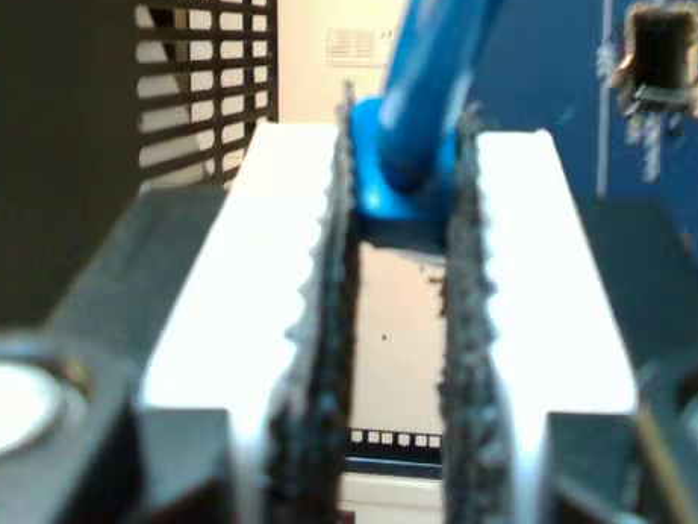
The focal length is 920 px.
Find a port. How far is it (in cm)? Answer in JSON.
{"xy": [657, 77], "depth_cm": 13.5}
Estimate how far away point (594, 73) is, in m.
0.136
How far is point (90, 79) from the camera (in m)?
0.344
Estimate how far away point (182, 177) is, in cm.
43.4
